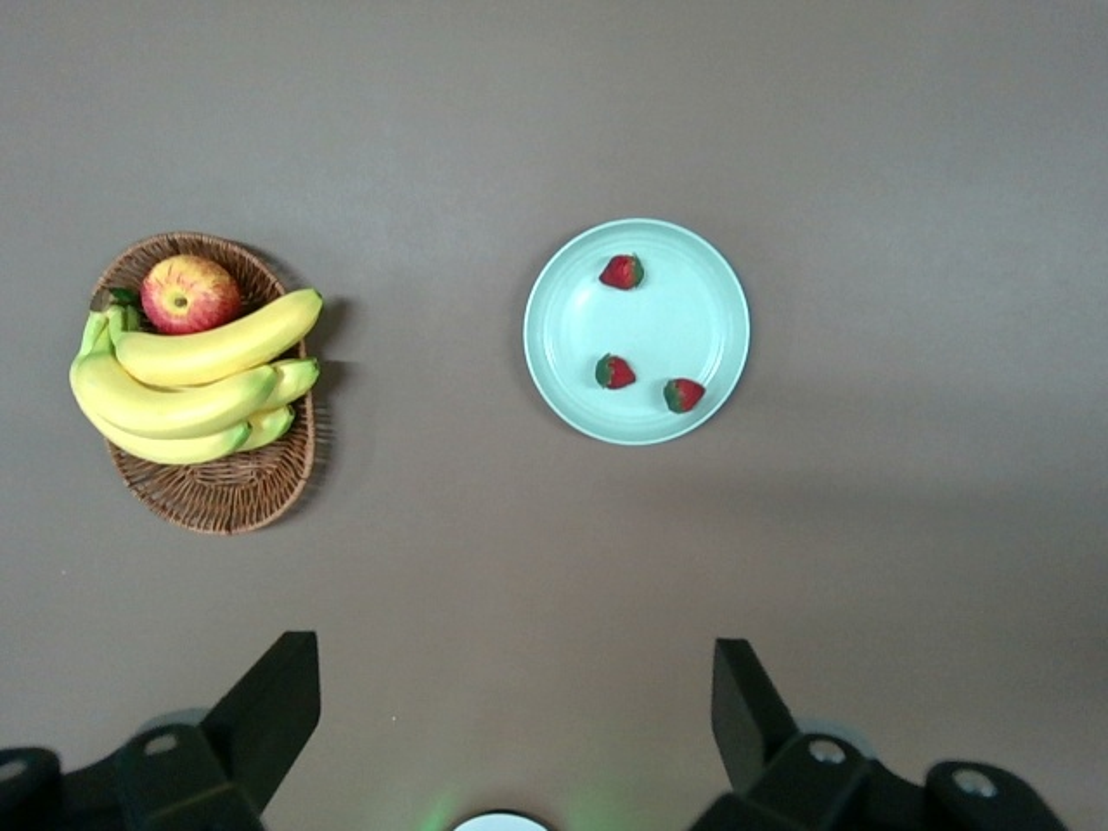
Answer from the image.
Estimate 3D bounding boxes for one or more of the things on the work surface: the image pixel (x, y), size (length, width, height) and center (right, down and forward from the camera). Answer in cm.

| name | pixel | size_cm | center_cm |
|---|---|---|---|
| turquoise plate | [689, 315] | [19.6, 19.4, 1.9] | [7.3, -7.4, 60.8] |

